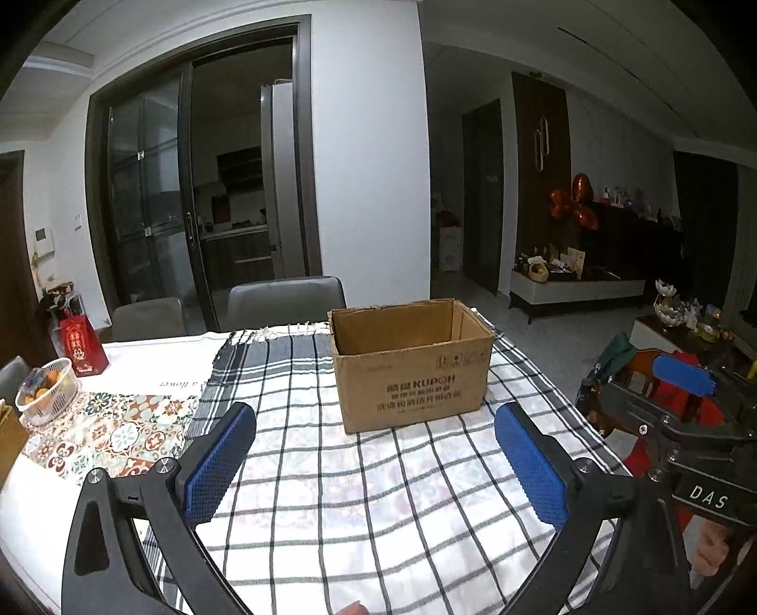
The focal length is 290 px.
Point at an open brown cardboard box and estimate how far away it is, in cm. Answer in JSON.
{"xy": [410, 368], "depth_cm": 38.6}
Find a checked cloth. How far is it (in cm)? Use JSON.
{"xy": [378, 496], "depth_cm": 32.4}
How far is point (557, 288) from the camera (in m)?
2.13
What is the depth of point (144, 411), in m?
0.45
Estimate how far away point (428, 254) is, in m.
1.54
